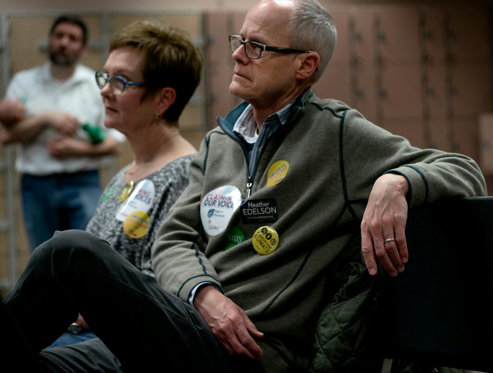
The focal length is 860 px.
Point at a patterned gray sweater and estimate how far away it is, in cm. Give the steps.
Location: (155, 211)
Endpoints: (111, 246), (191, 154)
Apparent size = sqrt((191 - 111)^2 + (246 - 154)^2) = 122 px
Real size ≈ 33.3 cm
Depth = focal length * real size / apparent size = 860 * 33.3 / 122 = 234.7 cm
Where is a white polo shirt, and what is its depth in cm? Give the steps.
Location: (59, 101)
Endpoints: (50, 62), (59, 172)
Apparent size = sqrt((59 - 50)^2 + (172 - 62)^2) = 110 px
Real size ≈ 48.8 cm
Depth = focal length * real size / apparent size = 860 * 48.8 / 110 = 381.5 cm
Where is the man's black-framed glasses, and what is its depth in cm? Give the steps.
Location: (258, 48)
Endpoints: (229, 44), (311, 51)
Apparent size = sqrt((311 - 229)^2 + (51 - 44)^2) = 82 px
Real size ≈ 20.6 cm
Depth = focal length * real size / apparent size = 860 * 20.6 / 82 = 216.0 cm
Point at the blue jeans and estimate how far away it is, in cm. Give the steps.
Location: (58, 203)
Endpoints: (24, 221), (98, 180)
Apparent size = sqrt((98 - 24)^2 + (221 - 180)^2) = 85 px
Real size ≈ 34.7 cm
Depth = focal length * real size / apparent size = 860 * 34.7 / 85 = 351.1 cm
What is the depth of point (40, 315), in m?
1.872
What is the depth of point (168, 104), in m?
2.512
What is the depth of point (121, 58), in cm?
243.8
